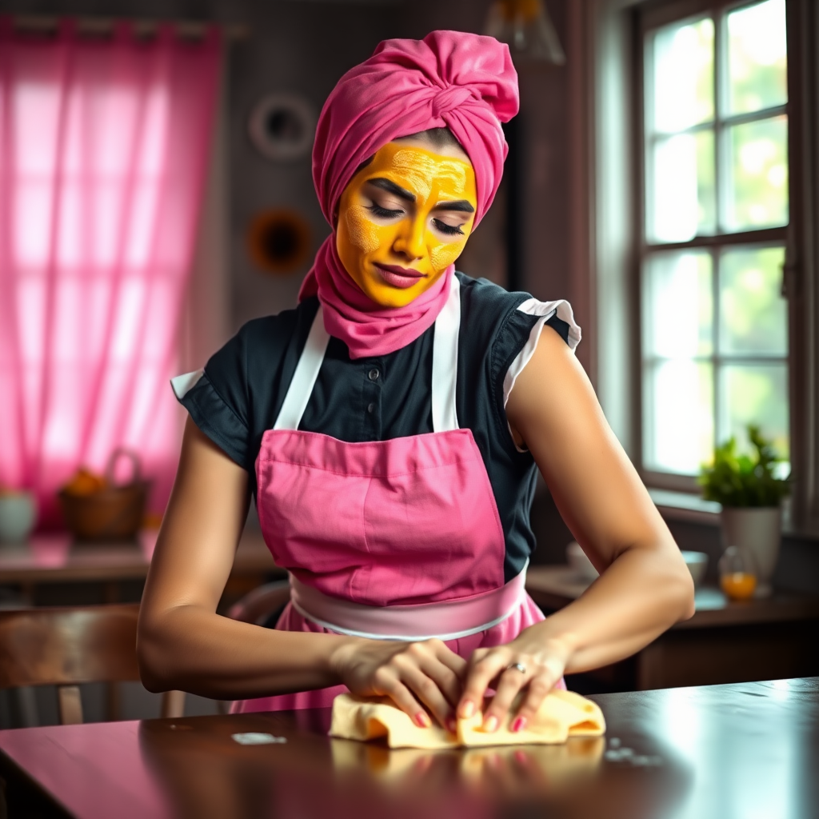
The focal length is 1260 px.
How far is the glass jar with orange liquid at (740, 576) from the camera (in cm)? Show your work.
Endpoints: (737, 545), (737, 600)
Actual size ≈ 12.2 cm
Size in pixels = 600 − 545 = 55 px
Distance = focal length × actual size / size in pixels = 1260 × 12.2 / 55 = 279.5 cm
